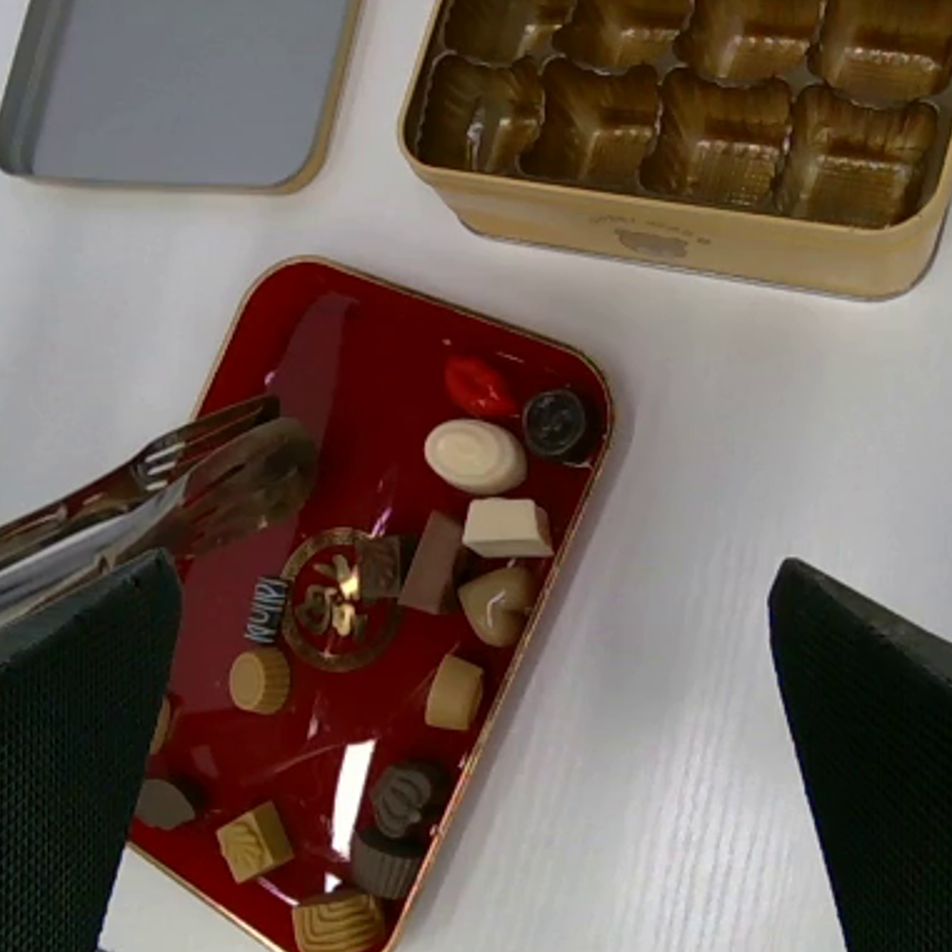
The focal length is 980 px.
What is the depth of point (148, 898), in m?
0.391
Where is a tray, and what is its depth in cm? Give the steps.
Position in the image: (353, 351)
Edge pixels: (217, 907), (452, 307)
Apparent size = sqrt((452 - 217)^2 + (907 - 307)^2) = 644 px
True size ≈ 23.9 cm
Depth = focal length * true size / apparent size = 980 * 23.9 / 644 = 36.4 cm
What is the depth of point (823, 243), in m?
0.294
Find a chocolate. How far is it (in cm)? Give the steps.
Position in the image: (388, 865)
Edge pixels: (349, 854), (416, 874)
Apparent size = sqrt((416 - 349)^2 + (874 - 854)^2) = 70 px
True size ≈ 2.5 cm
Depth = focal length * true size / apparent size = 980 * 2.5 / 70 = 35.0 cm
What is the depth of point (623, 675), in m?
0.339
